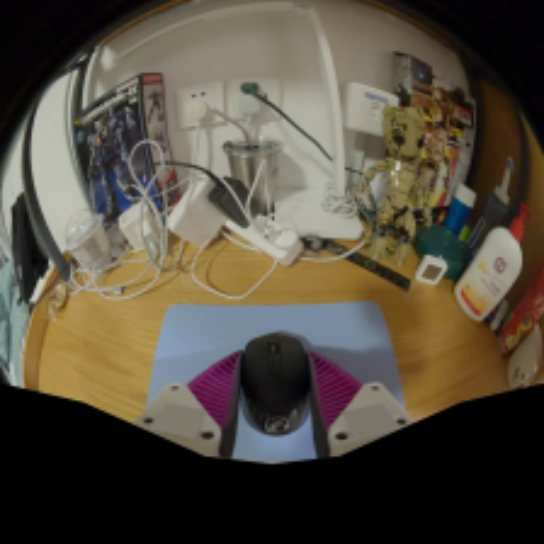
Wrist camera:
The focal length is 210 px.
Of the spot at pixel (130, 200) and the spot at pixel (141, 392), the spot at pixel (130, 200) is higher.
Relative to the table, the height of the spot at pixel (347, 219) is 1.9 cm.
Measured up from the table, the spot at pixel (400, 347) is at 0.0 cm.
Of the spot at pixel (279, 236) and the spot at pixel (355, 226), the spot at pixel (355, 226) is lower.
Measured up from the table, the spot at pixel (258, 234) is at 3.2 cm.
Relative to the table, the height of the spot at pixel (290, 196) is 2.1 cm.
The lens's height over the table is 21.0 cm.
